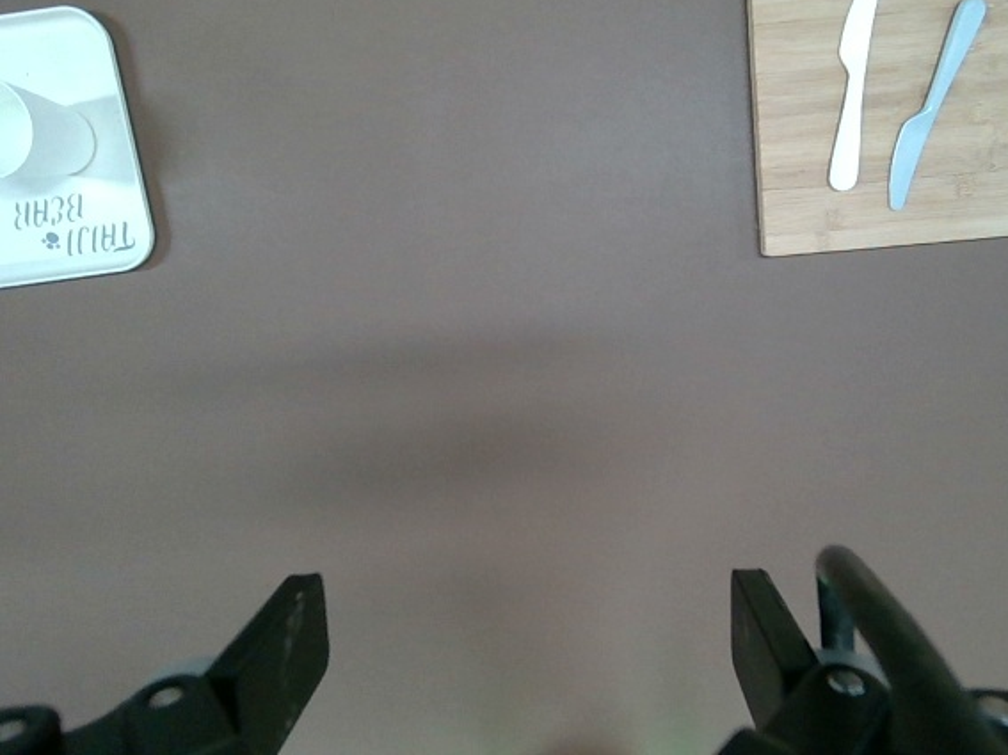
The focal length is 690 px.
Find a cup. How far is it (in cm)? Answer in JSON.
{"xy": [45, 137], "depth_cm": 52.2}
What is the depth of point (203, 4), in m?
0.570
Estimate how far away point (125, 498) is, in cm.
63.5
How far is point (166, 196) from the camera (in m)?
0.594
